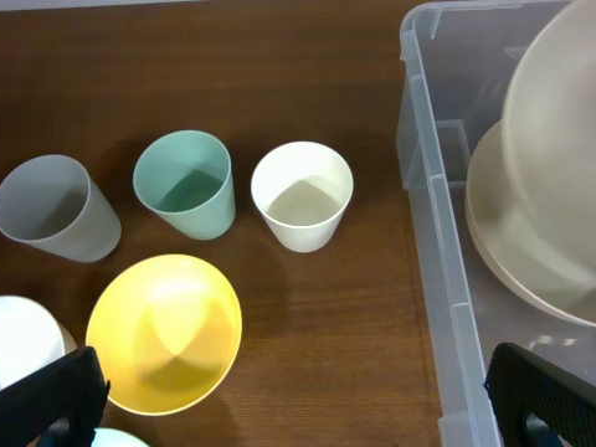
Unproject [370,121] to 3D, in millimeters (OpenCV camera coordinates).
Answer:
(78, -110, 433)

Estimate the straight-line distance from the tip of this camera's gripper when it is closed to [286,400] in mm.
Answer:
255

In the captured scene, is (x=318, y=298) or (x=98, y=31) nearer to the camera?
(x=318, y=298)

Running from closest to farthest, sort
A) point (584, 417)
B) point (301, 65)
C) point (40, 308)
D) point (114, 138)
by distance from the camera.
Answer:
point (584, 417) < point (40, 308) < point (114, 138) < point (301, 65)

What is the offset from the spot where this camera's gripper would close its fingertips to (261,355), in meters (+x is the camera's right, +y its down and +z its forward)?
(-0.031, 0.078, 0.245)

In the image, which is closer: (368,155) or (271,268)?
(271,268)

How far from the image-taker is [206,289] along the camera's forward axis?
1.157 ft

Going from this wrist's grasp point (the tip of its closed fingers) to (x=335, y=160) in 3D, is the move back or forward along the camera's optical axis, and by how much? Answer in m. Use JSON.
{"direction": "forward", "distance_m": 0.227}

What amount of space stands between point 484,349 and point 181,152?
30.7cm

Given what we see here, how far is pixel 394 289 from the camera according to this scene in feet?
1.176

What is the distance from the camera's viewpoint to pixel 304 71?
466 millimetres

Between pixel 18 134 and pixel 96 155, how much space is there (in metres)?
0.101

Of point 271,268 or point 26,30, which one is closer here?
point 271,268

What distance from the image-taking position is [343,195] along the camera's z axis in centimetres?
32.6

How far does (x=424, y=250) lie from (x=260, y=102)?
0.240m

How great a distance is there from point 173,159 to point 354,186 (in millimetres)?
173

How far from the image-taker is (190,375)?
33.1 centimetres

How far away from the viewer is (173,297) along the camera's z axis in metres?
0.356

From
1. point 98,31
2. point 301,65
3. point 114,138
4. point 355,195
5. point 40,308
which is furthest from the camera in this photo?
point 98,31

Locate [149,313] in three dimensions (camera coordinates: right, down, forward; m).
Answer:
(-0.129, 0.078, 0.351)

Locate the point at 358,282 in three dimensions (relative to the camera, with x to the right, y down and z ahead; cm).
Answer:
(5.4, 5.3, 36.2)

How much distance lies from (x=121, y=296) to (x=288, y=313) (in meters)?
0.140

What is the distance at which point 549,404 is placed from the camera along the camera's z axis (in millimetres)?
73

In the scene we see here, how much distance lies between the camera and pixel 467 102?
38.5 cm

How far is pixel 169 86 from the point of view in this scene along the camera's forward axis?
0.465 meters

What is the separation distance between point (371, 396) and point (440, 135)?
10.41 inches

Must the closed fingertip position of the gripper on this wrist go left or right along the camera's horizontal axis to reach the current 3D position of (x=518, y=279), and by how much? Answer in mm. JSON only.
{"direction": "right", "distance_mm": 160}
